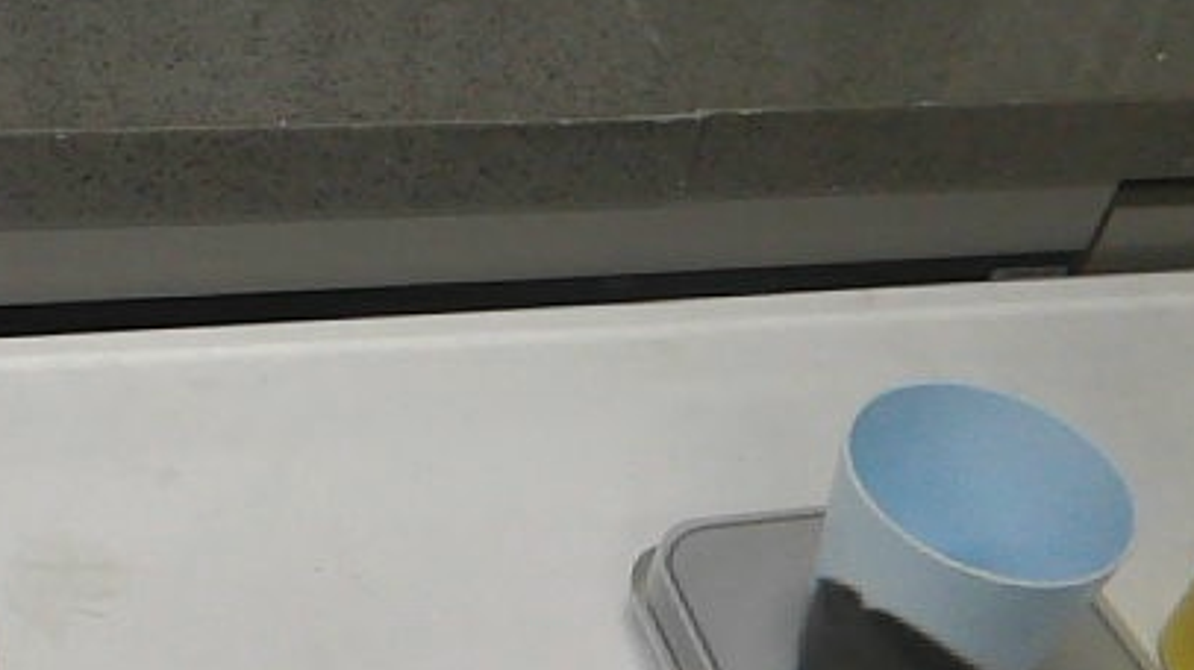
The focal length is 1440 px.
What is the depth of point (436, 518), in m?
0.521
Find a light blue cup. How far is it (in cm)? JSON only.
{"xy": [977, 524], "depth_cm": 41.3}
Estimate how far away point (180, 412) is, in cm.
55.2
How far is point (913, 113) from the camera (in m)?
0.581
